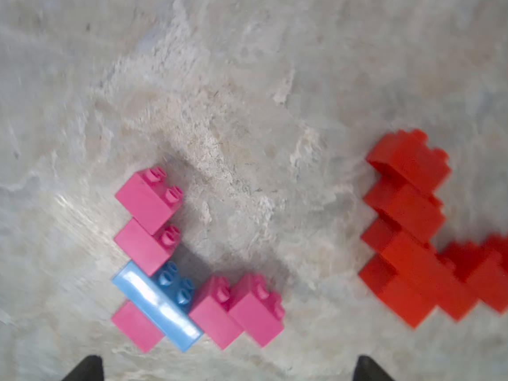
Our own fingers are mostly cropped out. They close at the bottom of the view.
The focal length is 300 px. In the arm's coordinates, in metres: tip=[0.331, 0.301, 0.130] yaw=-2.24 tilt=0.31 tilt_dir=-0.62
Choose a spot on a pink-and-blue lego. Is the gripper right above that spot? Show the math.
Pink-and-blue lego: at (162, 299)
Going straight down, the gripper lands at: (238, 251)
Error right in the picture ≈ -0.045 m
Error up in the picture ≈ -0.019 m
Picture right, in the arm's axes = (cos(yaw), sin(yaw)) = (cos(-2.24), sin(-2.24)) = (-0.620, -0.784)
Picture up, in the arm's axes = (-sin(yaw), cos(yaw)) = (0.784, -0.620)
Move = error right × picture right + error up × picture up = -0.045 × (-0.620, -0.784) + (-0.019) × (0.784, -0.620) = (0.013, 0.047) m
Target = tip + move = (0.331, 0.301) + (0.013, 0.047) = (0.344, 0.348) m
Length of the move = √(0.013² + 0.047²) = 0.049 m
Lined up (within 0.02 m)? 0.049 ≥ 0.02, so no
